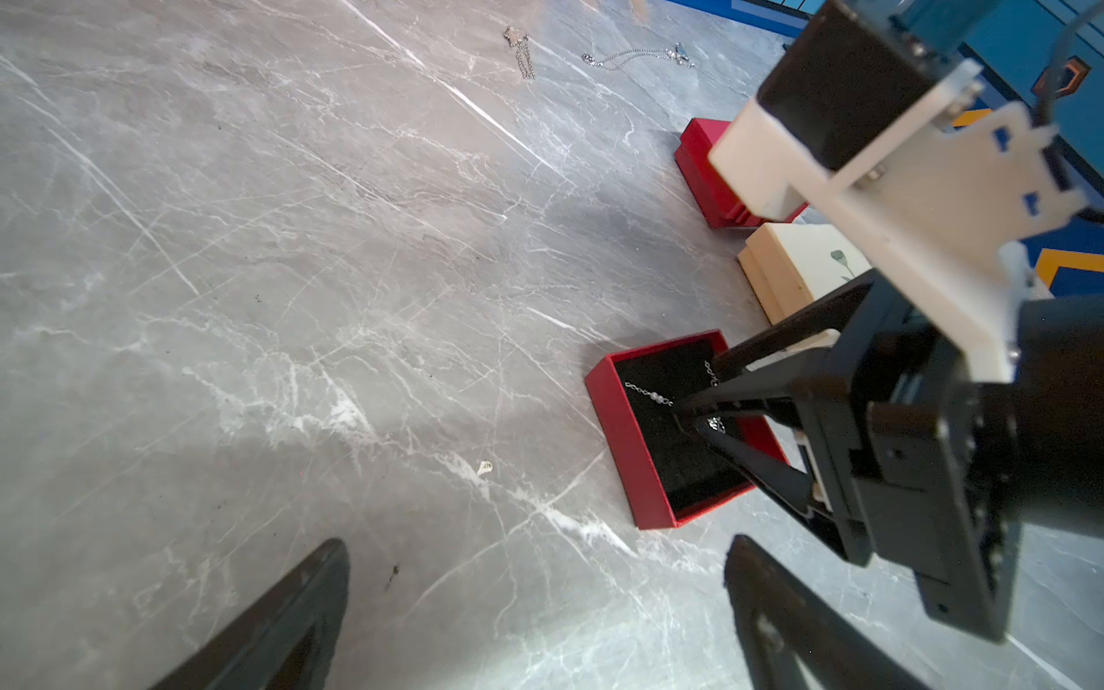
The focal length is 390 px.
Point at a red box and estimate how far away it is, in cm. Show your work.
Location: (722, 207)
Endpoints: (693, 118), (737, 226)
Apparent span = sqrt((737 - 693)^2 + (226 - 118)^2) = 117 px
Physical span ≈ 9.2 cm
Distance from the camera = focal length * physical span / apparent span = 390 * 9.2 / 117 = 30.7 cm
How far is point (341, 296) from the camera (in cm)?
20.4
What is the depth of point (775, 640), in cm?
8.2
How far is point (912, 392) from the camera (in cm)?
10.0
